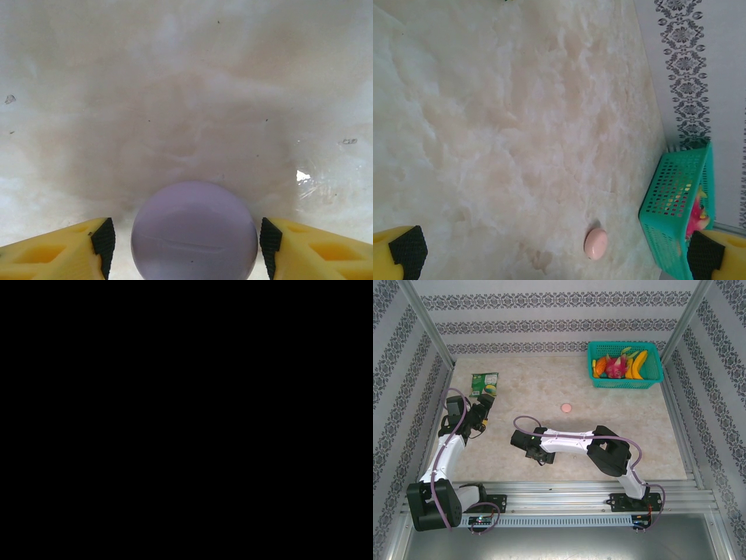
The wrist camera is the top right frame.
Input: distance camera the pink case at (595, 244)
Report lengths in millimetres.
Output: Roughly 408mm from the viewpoint.
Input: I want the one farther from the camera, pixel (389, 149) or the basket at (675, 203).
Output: The basket at (675, 203), by depth.
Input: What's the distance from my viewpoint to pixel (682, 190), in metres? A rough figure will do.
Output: Depth: 0.56m.
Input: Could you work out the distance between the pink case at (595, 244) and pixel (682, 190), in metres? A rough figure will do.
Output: About 0.26m, straight-line.
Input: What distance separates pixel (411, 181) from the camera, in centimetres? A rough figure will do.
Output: 20cm from the camera.
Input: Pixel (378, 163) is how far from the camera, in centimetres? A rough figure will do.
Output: About 18cm.
